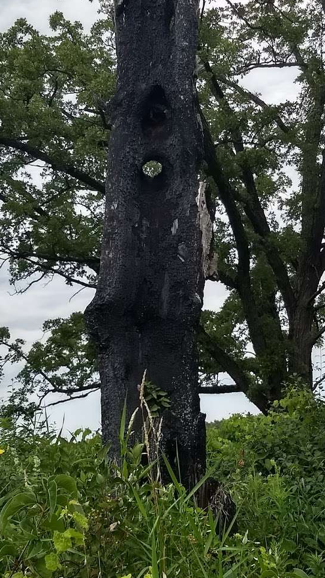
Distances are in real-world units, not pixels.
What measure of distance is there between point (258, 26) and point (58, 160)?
19.3ft

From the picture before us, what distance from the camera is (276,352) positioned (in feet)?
48.2

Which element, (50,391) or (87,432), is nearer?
(87,432)

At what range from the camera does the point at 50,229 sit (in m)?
14.6

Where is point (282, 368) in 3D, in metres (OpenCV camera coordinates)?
(2.49, 1.64, 14.72)

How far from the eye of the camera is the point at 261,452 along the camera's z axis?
8454 mm

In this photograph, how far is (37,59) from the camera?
49.1 feet

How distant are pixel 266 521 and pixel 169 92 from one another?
4729 millimetres

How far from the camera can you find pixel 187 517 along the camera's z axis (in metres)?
3.25

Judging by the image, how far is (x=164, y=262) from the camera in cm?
730

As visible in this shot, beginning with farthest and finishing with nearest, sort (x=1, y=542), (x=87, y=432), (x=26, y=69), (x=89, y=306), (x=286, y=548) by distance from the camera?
(x=26, y=69) → (x=89, y=306) → (x=87, y=432) → (x=286, y=548) → (x=1, y=542)

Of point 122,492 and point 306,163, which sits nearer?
point 122,492

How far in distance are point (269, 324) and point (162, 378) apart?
8.39 metres

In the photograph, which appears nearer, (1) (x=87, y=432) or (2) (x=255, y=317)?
(1) (x=87, y=432)

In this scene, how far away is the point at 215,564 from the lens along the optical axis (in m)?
3.10

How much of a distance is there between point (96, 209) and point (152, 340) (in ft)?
30.8

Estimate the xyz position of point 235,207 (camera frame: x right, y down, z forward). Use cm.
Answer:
(153, -171, 1481)

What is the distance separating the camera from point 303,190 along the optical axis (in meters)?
15.6

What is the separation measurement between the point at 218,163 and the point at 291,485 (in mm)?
8923

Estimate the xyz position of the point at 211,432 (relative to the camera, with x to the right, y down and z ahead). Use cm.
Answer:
(94, 272, 1349)

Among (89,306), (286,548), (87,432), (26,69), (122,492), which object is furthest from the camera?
(26,69)

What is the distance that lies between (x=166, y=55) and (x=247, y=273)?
763cm

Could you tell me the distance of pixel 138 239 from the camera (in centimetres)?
736
